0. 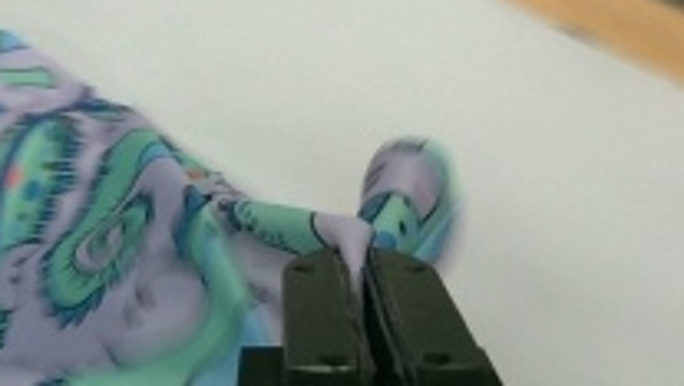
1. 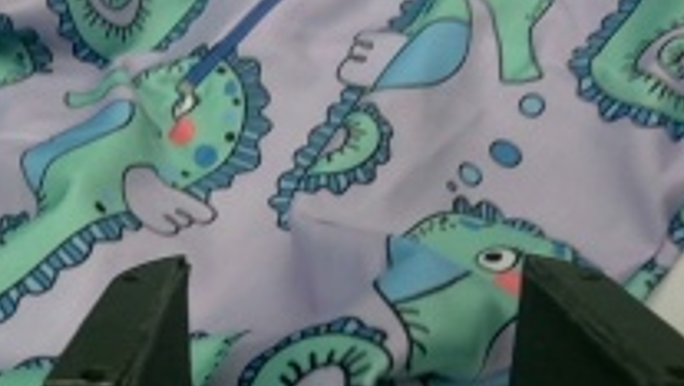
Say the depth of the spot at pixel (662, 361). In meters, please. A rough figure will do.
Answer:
0.07 m
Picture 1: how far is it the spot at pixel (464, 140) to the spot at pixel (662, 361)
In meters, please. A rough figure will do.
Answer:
0.12 m
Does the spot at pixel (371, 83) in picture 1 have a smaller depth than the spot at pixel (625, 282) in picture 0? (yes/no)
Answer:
yes
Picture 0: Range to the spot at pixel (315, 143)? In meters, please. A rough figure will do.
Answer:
0.27 m
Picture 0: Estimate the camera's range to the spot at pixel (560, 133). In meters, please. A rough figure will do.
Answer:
0.30 m
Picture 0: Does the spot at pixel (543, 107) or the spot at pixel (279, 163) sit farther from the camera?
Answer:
the spot at pixel (543, 107)
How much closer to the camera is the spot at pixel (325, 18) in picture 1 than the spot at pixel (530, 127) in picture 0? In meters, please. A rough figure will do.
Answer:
0.07 m
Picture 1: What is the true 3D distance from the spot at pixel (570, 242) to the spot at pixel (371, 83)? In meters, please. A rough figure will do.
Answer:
0.07 m
